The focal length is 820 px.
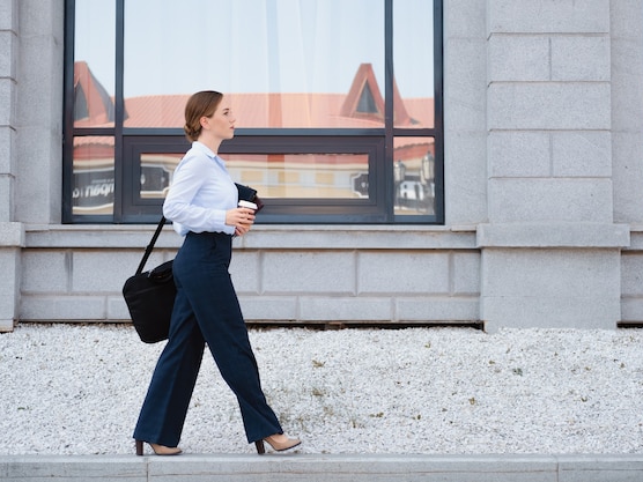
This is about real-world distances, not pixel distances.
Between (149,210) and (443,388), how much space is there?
3.76 m

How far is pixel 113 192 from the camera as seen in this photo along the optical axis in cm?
845

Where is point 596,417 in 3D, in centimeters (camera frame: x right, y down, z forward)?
(192, 123, 570)

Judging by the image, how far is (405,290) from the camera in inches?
315

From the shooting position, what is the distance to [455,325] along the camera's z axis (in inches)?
321

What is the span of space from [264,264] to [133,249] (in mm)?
1280

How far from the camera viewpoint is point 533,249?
7.75 metres

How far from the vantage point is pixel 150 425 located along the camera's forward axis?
481 cm

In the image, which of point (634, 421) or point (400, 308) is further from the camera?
point (400, 308)

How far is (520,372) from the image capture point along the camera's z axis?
657 centimetres

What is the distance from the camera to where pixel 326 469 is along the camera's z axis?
484cm

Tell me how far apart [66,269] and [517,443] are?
482 centimetres

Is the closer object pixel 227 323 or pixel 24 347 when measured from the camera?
pixel 227 323

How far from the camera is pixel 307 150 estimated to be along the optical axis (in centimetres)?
854

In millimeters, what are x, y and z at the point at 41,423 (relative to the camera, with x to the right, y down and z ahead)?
(-1937, 1262, 5693)

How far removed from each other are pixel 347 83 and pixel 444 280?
2343mm

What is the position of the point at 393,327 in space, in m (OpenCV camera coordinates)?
(0.72, 0.86, 8.15)

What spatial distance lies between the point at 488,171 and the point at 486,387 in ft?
8.25

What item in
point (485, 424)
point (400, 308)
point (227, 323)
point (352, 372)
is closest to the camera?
point (227, 323)

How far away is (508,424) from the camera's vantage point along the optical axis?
5597 millimetres

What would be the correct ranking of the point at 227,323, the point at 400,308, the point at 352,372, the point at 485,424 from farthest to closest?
1. the point at 400,308
2. the point at 352,372
3. the point at 485,424
4. the point at 227,323

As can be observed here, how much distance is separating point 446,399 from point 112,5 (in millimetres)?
5463

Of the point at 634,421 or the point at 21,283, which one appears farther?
the point at 21,283
